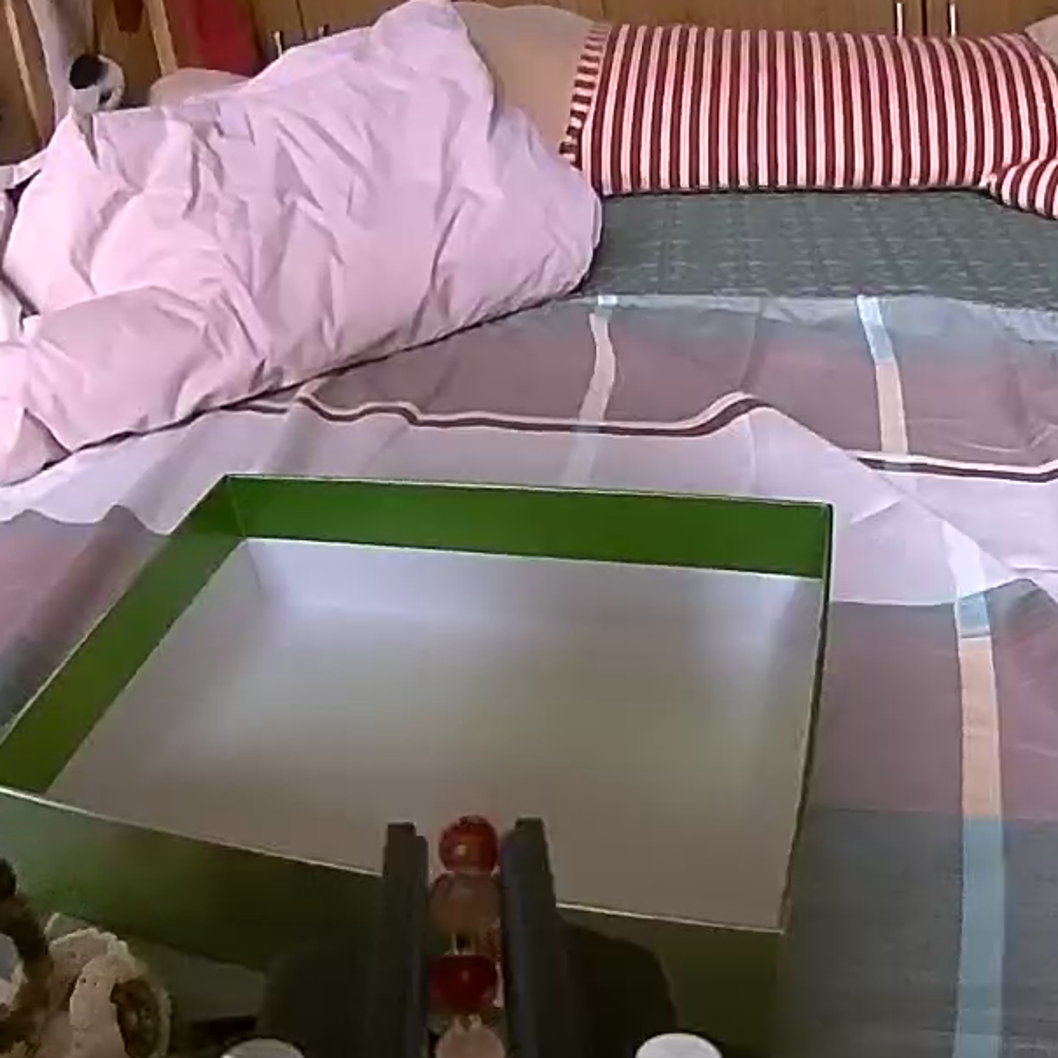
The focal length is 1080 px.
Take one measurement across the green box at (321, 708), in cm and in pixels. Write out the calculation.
True size ≈ 28.9 cm
Edges: (56, 671), (804, 777)
Apparent size = √((804 - 56)² + (777 - 671)²) = 755 px
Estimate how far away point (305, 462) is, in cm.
64.5
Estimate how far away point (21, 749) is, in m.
0.368
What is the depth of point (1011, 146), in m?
0.876
